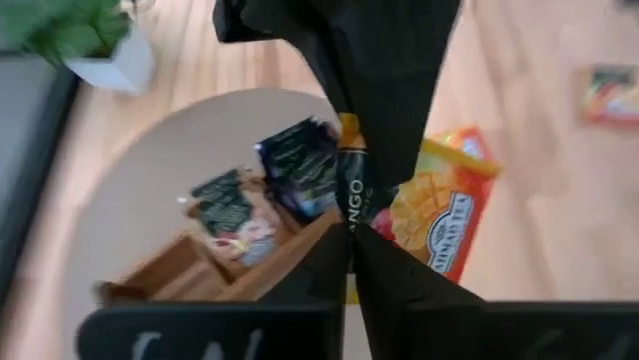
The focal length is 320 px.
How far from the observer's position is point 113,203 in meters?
0.359

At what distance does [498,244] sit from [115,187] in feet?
1.353

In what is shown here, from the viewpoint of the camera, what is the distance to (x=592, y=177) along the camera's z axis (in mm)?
323

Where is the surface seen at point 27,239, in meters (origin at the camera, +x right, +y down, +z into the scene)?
(-0.324, 0.062, 0.351)

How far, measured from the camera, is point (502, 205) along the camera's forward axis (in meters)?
0.320

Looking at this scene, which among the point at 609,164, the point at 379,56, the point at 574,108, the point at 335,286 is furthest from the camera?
the point at 574,108

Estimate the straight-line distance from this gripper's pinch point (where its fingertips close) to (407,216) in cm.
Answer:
2.2

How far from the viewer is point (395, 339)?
65 millimetres

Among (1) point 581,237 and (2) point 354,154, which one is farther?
(1) point 581,237

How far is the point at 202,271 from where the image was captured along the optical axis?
12.25 inches

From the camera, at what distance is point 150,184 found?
364mm

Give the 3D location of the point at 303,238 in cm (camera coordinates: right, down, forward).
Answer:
(-1.6, 4.7, 27.5)

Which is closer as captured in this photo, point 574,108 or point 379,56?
point 379,56

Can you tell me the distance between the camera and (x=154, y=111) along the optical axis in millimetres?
405

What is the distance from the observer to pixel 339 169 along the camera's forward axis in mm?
110

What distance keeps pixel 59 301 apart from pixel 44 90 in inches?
10.81

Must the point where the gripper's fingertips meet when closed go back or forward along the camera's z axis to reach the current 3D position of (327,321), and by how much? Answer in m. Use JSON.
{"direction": "back", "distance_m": 0.073}

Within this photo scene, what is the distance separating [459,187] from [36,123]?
0.496 meters

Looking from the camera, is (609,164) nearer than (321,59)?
No

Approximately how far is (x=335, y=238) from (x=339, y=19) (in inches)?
2.38

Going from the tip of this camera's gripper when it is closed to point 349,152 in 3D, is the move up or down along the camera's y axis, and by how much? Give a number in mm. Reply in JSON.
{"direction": "up", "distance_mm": 29}

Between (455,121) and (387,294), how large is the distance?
337mm

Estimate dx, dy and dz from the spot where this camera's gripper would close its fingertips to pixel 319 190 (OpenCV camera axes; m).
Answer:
(-0.012, -0.012, 0.174)

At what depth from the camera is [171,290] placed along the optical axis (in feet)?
1.008

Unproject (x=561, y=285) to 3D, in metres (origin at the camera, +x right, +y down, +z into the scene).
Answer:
(0.215, 0.092, 0.287)

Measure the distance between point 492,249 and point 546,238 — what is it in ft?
0.172

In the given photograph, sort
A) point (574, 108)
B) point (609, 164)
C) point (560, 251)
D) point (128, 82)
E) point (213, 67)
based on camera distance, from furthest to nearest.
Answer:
point (213, 67), point (128, 82), point (574, 108), point (609, 164), point (560, 251)
